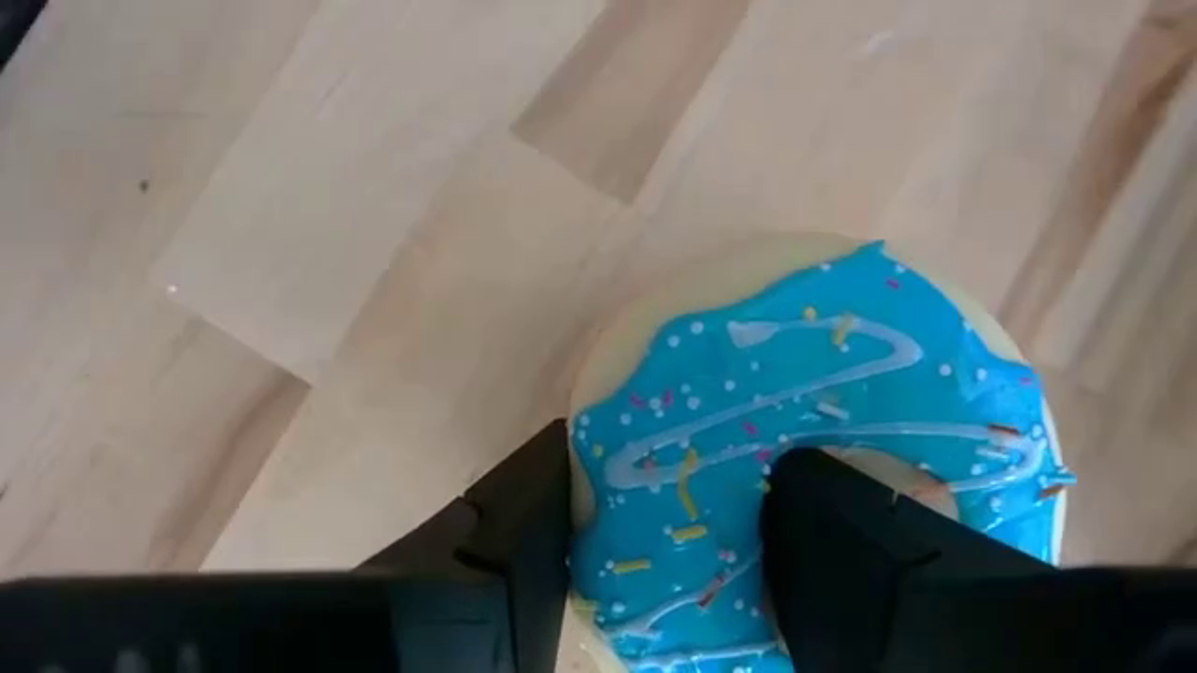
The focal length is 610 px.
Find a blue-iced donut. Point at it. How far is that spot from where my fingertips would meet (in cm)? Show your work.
Where the fingertips would meet: pixel (668, 443), depth ~ 10.9 cm
Blue-iced donut: pixel (842, 361), depth ~ 8.2 cm
Forward = object depth - fingertip depth = 8.2 - 10.9 = -2.7 cm
Right of the fingertips ~ 2.1 cm
Down from the fingertips ~ -1.6 cm
Distance = sqrt(forward**2 + right**2 + down**2) = sqrt((-2.7)**2 + 2.1**2 + (-1.6)**2) = 3.8 cm
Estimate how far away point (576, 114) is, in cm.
13.6
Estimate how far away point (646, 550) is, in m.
0.082
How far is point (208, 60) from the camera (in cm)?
13.4
